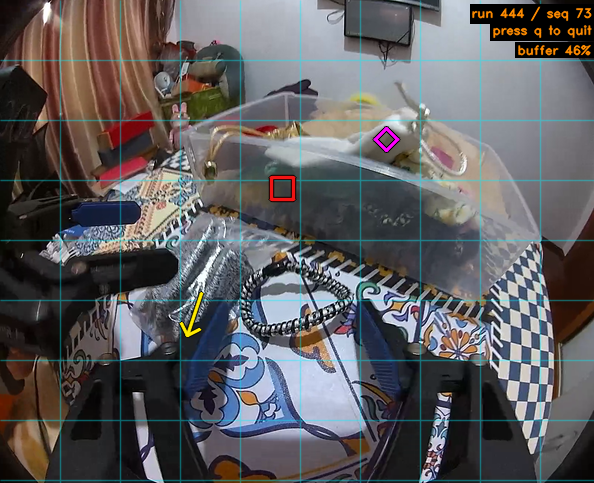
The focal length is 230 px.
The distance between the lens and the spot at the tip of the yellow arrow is 8.2 cm.
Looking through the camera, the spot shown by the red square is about 14.9 cm away.
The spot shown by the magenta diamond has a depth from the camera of 10.8 cm.
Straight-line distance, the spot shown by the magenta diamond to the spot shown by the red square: 7.4 cm.
